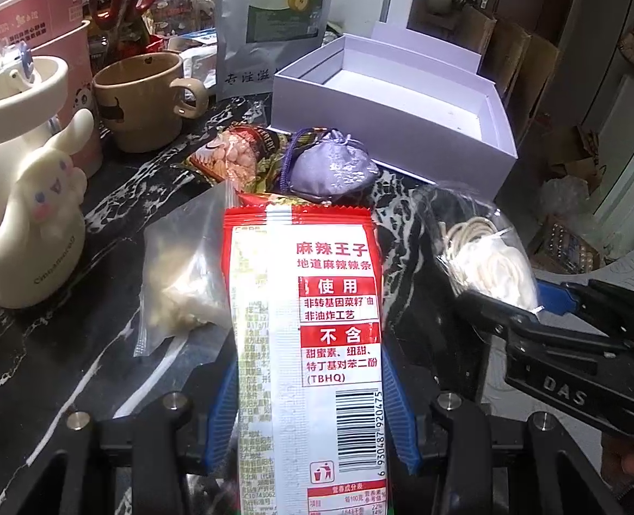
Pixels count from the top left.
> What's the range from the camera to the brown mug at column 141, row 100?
22.1 centimetres from the camera.
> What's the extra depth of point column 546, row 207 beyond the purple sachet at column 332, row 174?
Depth difference is 113.5 centimetres.
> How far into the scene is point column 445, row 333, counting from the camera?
Depth: 19.3 centimetres.
